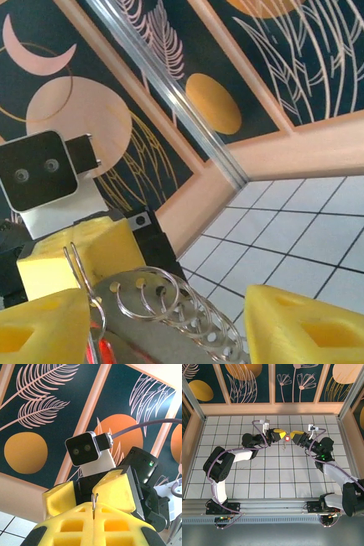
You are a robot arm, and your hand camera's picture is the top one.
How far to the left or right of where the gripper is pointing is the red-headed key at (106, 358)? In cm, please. left: 2.0
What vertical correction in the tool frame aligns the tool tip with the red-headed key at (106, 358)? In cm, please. down: 2.8
